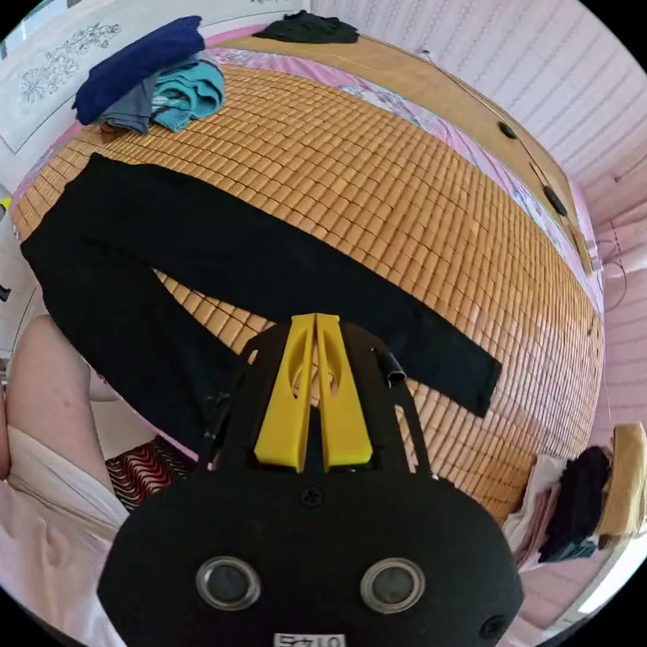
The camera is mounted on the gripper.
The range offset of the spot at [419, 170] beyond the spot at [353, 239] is 6.4 centimetres.
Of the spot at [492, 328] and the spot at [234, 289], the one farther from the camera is the spot at [492, 328].
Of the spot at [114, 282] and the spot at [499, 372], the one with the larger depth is the spot at [499, 372].
